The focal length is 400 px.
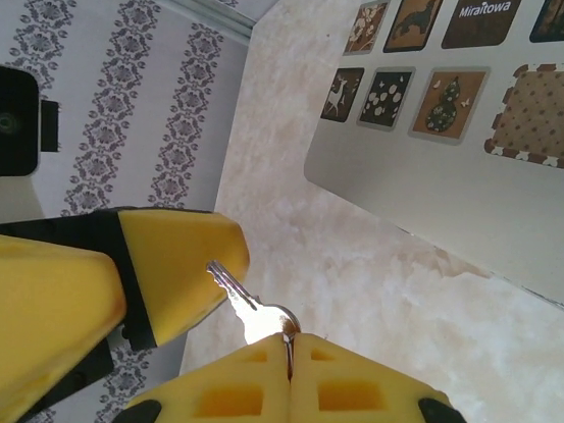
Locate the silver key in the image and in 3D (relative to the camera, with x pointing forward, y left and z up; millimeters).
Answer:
[252, 311], at (99, 7, -25)

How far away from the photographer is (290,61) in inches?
23.16

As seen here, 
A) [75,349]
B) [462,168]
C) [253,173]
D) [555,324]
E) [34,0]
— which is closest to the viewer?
[75,349]

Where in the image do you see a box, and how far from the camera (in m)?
(488, 211), 0.167 m

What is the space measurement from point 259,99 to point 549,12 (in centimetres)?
52.8

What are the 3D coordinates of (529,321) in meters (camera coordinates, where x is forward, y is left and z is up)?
(0.223, -0.139, -0.062)

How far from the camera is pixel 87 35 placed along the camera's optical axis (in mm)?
699

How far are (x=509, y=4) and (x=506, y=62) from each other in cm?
3.0

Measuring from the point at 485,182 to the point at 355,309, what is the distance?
0.203 metres

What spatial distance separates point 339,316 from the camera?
0.363m

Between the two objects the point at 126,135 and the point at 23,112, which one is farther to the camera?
the point at 126,135

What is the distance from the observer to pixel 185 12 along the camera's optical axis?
2.575 ft

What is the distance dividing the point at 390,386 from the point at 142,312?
119mm

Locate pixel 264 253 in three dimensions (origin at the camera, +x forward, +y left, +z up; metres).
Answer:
(0.518, 0.022, -0.053)

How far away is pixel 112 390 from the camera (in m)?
0.696

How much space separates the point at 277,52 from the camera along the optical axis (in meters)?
0.637

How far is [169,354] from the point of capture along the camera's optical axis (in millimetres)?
745

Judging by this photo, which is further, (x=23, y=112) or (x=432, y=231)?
(x=432, y=231)

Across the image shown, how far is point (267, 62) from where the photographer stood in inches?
26.22
